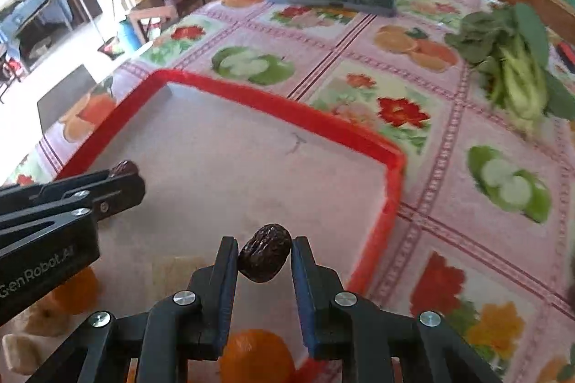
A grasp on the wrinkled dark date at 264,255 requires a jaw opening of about 0.7 inches.
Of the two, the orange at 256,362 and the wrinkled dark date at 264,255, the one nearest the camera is the orange.
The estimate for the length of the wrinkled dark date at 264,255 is 1.1 inches.
